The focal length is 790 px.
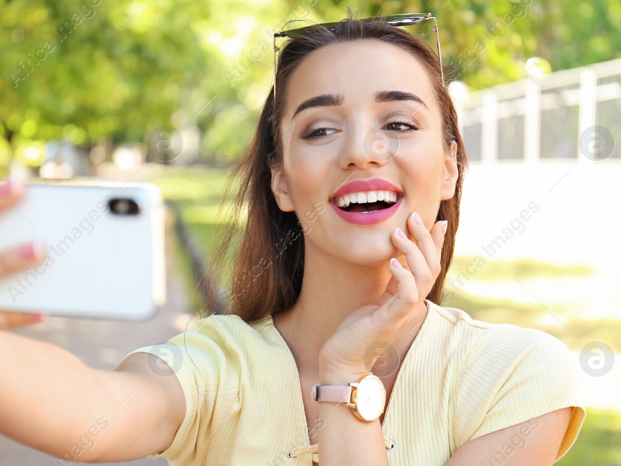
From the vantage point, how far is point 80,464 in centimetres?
535

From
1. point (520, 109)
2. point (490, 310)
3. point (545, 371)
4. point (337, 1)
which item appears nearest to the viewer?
point (545, 371)

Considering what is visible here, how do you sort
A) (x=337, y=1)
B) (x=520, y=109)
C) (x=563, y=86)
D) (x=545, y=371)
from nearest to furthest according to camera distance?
(x=545, y=371) → (x=337, y=1) → (x=563, y=86) → (x=520, y=109)

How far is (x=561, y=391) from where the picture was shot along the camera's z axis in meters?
1.65

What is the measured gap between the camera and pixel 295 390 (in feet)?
5.88

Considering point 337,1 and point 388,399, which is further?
point 337,1

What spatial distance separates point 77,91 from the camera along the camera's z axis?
9.64m

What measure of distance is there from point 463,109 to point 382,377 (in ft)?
76.4

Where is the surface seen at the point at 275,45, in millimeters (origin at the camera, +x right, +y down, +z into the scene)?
(-95, -510, 2169)

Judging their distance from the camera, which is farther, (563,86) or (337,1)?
(563,86)

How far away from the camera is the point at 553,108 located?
16993 mm

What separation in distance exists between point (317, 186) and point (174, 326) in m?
8.05

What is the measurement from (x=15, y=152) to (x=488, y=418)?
51.5 feet

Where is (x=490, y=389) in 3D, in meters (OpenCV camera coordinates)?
(0.38, 0.33, 1.67)

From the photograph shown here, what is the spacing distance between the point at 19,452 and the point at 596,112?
1243 cm

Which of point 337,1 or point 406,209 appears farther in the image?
point 337,1

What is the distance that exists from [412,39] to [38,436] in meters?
1.31

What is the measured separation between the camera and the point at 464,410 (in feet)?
5.54

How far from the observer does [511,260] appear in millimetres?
15248

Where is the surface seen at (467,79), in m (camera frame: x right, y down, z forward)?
(1.15, -1.13, 5.93)

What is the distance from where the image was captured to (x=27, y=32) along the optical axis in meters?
7.64

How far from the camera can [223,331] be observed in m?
1.91

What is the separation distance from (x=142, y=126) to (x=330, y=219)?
18.8m
